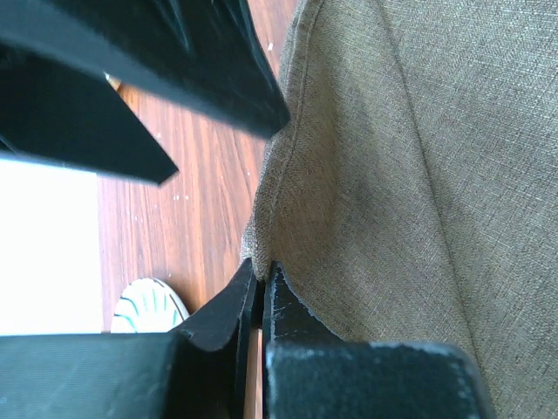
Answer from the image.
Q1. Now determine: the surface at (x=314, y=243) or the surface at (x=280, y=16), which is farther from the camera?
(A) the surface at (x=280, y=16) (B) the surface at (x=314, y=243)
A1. A

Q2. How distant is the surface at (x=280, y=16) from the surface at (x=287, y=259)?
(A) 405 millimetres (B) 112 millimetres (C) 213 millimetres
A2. C

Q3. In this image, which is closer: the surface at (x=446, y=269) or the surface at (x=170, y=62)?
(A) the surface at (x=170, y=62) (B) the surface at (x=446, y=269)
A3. A

